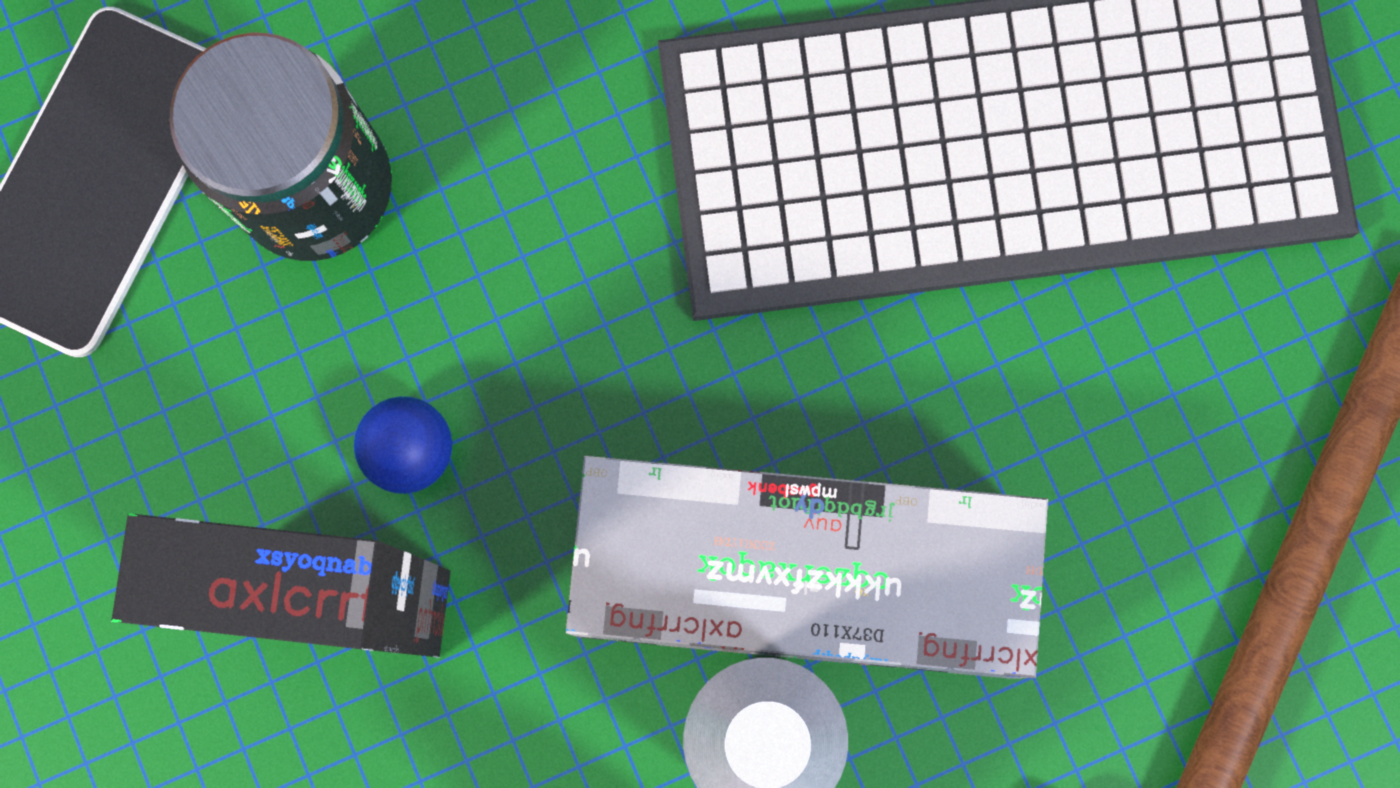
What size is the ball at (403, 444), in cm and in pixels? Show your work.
Actual size ≈ 4.2 cm
Opposite edges: (403, 396), (403, 493)
Size in pixels = 493 - 396 = 97 px
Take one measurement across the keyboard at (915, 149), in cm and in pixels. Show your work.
Actual size ≈ 30.0 cm
Opposite edges: (675, 180), (1334, 97)
Size in pixels = sqrt((1334 - 675)^2 + (180 - 97)^2) = 664 px
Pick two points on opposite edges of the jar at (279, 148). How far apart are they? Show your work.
Actual size ≈ 7.2 cm
Opposite edges: (220, 208), (344, 84)
Size in pixels = sqrt((344 - 220)^2 + (208 - 84)^2) = 175 px
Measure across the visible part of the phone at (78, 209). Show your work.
Actual size ≈ 15.3 cm
Opposite edges: (16, 329), (171, 33)
Size in pixels = sqrt((171 - 16)^2 + (329 - 33)^2) = 334 px
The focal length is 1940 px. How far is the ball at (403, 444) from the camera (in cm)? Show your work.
Depth = focal length * actual size / size in pixels = 1940 * 4.2 / 97 = 84.0 cm
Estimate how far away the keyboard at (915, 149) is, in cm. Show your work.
Depth = focal length * actual size / size in pixels = 1940 * 30.0 / 664 = 87.7 cm
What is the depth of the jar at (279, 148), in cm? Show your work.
Depth = focal length * actual size / size in pixels = 1940 * 7.2 / 175 = 79.8 cm
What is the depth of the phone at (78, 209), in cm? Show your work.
Depth = focal length * actual size / size in pixels = 1940 * 15.3 / 334 = 88.9 cm
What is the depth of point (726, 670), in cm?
73.5
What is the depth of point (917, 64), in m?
0.884
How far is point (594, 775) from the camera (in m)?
0.853
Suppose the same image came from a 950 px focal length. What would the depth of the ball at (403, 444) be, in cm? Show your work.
Depth = focal length * actual size / size in pixels = 950 * 4.2 / 97 = 41.1 cm
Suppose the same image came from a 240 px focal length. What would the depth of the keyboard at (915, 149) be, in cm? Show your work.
Depth = focal length * actual size / size in pixels = 240 * 30.0 / 664 = 10.8 cm
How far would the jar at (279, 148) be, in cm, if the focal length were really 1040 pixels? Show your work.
Depth = focal length * actual size / size in pixels = 1040 * 7.2 / 175 = 42.8 cm
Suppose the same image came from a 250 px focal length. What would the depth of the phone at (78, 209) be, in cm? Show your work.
Depth = focal length * actual size / size in pixels = 250 * 15.3 / 334 = 11.5 cm
